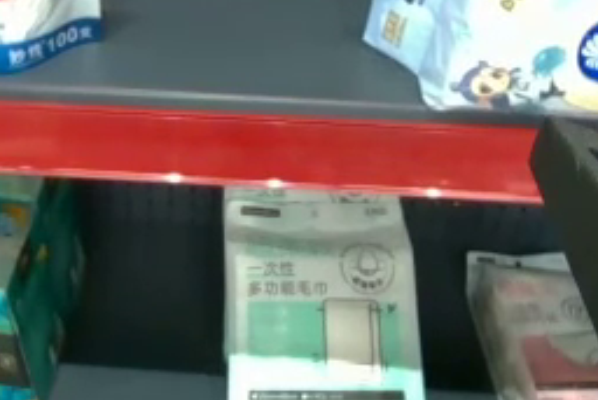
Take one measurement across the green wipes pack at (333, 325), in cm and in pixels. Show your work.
Physical size ≈ 16.0 cm
Endpoints: (226, 328), (416, 324)
Size in the image = √((416 - 226)² + (328 - 324)²) = 190 px
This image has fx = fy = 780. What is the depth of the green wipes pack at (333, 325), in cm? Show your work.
Distance = focal length · physical size / size in the image = 780 · 16.0 / 190 = 65.7 cm
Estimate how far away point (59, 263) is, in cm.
68.5
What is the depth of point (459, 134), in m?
0.383
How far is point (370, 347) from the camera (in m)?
0.652
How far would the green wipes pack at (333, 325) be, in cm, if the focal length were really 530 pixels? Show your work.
Distance = focal length · physical size / size in the image = 530 · 16.0 / 190 = 44.6 cm
